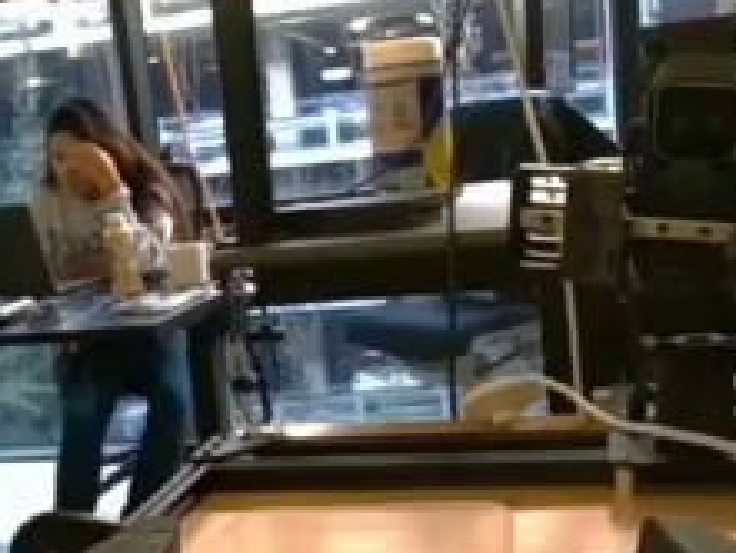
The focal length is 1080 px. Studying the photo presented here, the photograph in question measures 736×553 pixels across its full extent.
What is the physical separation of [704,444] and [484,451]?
0.16 m

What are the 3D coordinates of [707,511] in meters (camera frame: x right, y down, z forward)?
(0.216, 0.151, 0.695)

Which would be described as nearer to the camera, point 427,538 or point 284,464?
point 427,538

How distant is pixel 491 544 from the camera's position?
0.68 meters

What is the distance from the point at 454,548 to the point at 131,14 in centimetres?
279.5

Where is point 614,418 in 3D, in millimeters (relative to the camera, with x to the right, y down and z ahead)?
(180, 106, 803)

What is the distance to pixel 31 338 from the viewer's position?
7.139 feet

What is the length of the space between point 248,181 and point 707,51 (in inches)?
26.23

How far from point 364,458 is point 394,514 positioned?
82 mm

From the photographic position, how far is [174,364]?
2.67 metres

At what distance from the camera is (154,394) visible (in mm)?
2694

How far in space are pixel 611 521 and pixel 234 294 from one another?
627 mm

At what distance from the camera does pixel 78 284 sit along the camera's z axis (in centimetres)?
264.6

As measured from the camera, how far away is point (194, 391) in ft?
8.67

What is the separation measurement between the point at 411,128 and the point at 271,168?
1.266 ft

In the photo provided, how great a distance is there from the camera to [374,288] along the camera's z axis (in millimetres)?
1169

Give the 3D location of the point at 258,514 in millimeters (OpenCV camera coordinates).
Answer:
(-82, 176, 781)

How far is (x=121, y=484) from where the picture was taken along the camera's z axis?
290.8 cm

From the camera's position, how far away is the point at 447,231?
3.683 ft
